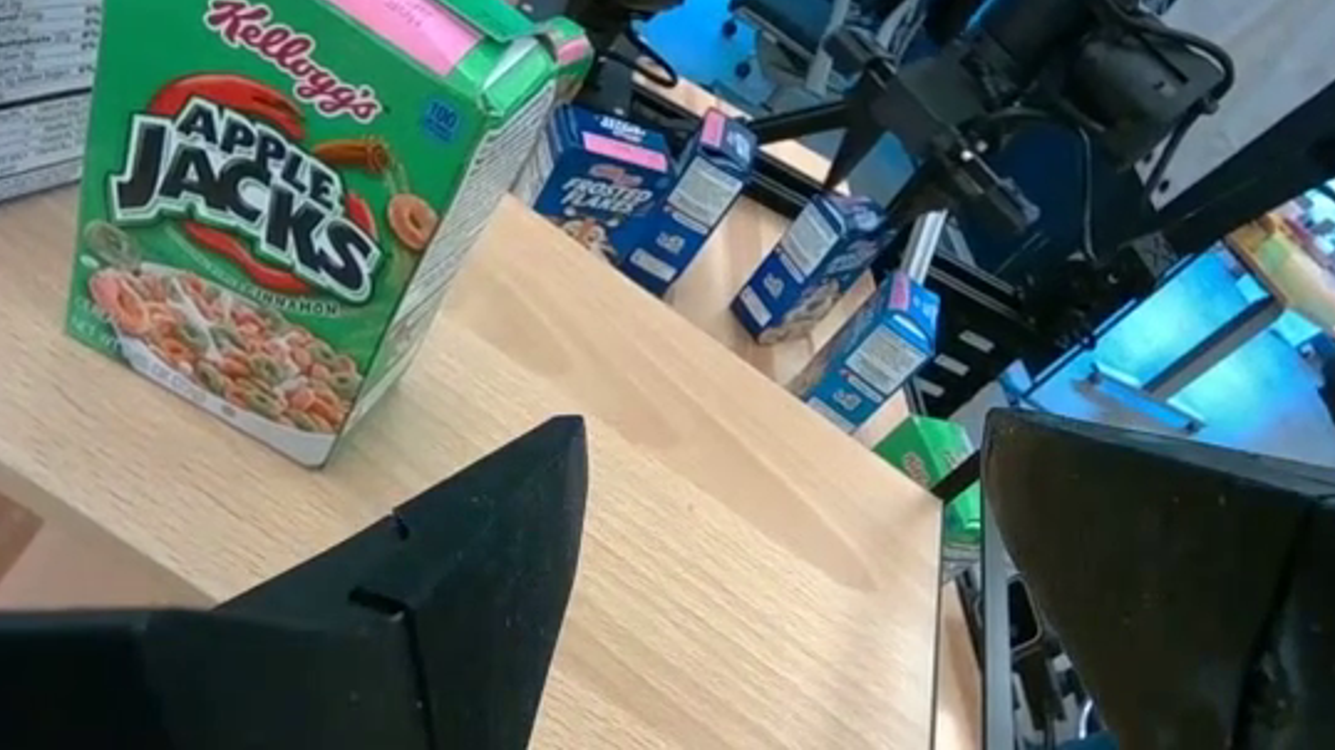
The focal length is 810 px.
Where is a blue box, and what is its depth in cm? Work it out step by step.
Location: (837, 237)
Edge pixels: (753, 333), (870, 198)
Apparent size = sqrt((870 - 753)^2 + (333 - 198)^2) = 179 px
Actual size ≈ 14.5 cm
Distance from the camera = focal length * actual size / apparent size = 810 * 14.5 / 179 = 65.6 cm
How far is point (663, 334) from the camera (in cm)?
33.9
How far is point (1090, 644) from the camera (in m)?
0.082
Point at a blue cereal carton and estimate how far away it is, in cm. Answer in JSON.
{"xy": [715, 157], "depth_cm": 54.7}
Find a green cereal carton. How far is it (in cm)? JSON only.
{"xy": [331, 88], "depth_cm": 14.8}
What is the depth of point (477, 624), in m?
0.072
